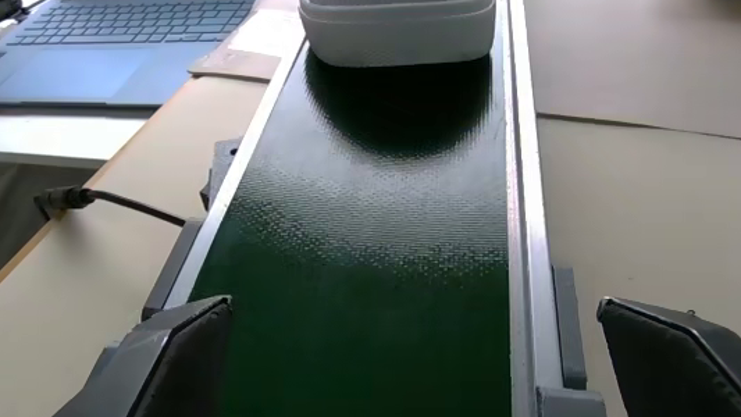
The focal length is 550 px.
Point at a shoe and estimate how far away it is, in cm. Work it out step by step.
Position in the image: (395, 2)
Endpoints: (299, 11), (494, 11)
Size in pixels = 494 − 299 = 195 px
Actual size ≈ 7.4 cm
Distance = focal length × actual size / size in pixels = 550 × 7.4 / 195 = 20.9 cm
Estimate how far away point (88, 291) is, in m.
0.235
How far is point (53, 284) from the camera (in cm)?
23.9
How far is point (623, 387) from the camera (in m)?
0.099
